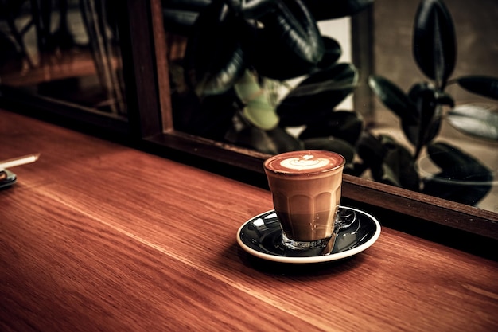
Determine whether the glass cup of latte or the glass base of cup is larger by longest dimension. glass cup of latte
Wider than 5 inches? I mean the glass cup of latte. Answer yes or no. No
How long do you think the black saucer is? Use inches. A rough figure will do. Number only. 6
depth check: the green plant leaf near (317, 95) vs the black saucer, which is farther green plant leaf
